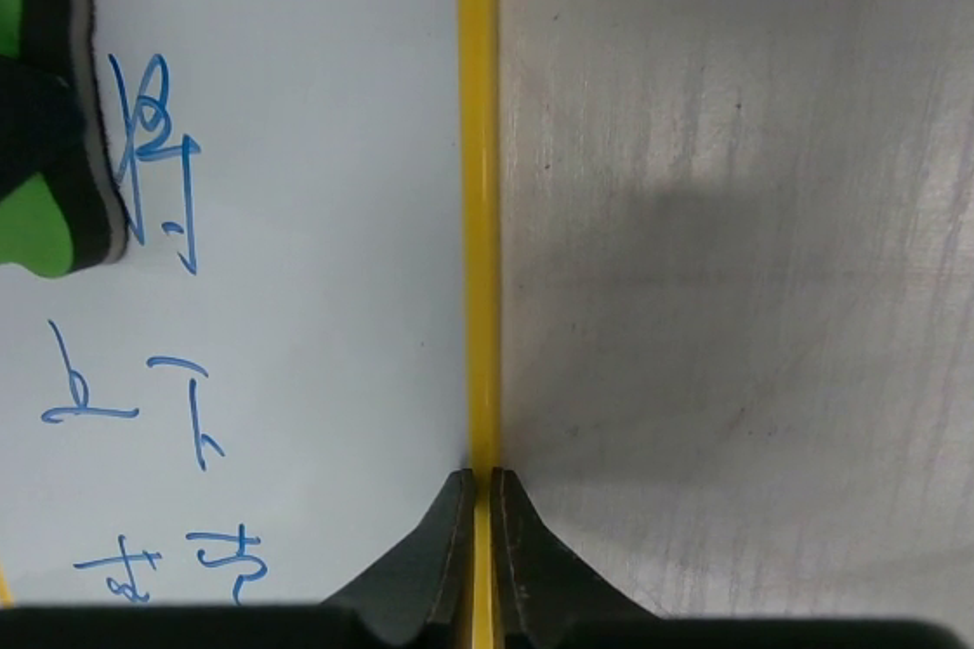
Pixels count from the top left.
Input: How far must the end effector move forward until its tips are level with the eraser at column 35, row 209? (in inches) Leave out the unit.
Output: 1.7
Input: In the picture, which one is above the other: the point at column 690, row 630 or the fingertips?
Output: the fingertips
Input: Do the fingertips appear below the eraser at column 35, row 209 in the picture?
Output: yes
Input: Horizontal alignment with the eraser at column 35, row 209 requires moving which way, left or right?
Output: left
